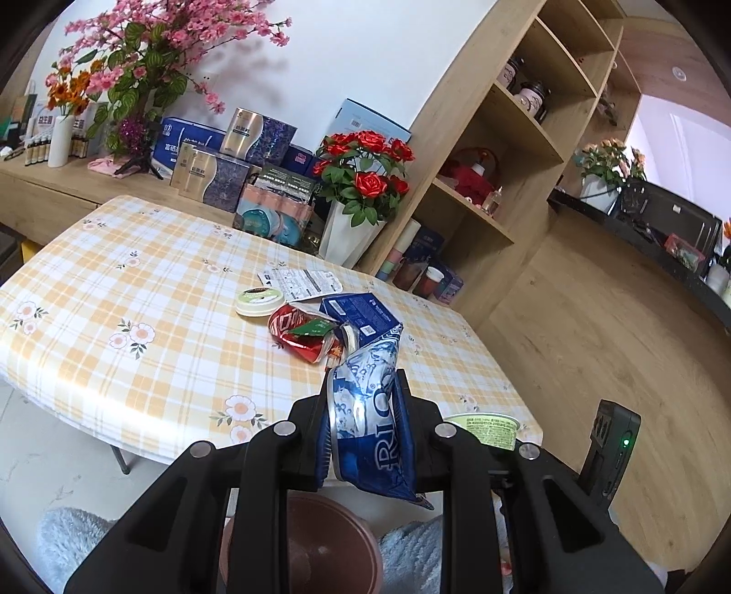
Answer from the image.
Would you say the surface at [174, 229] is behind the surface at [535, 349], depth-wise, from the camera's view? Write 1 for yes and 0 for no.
0
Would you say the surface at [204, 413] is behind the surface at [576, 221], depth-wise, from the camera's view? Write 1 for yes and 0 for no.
0
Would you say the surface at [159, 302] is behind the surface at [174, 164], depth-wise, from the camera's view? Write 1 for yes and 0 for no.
0
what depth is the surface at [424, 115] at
Approximately 85.1 cm
